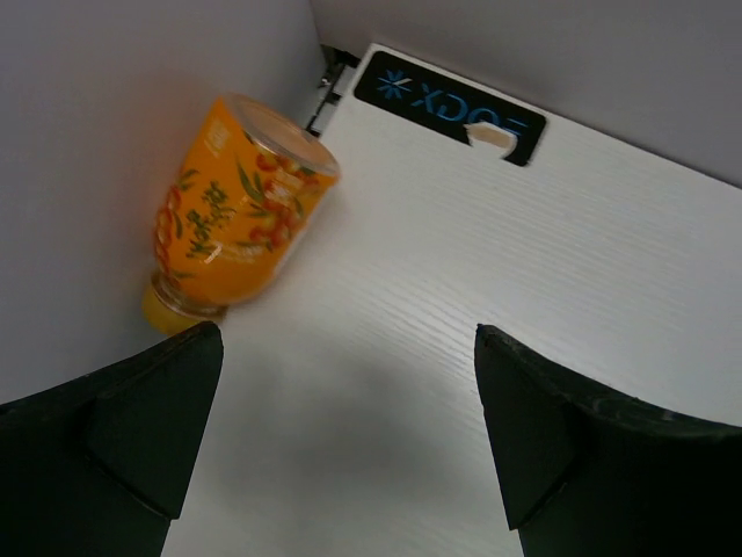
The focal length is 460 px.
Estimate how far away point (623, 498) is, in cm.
6.2
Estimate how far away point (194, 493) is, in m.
0.233
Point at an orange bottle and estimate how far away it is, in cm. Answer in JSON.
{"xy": [251, 185], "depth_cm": 18.3}
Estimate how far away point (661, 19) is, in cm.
18.6
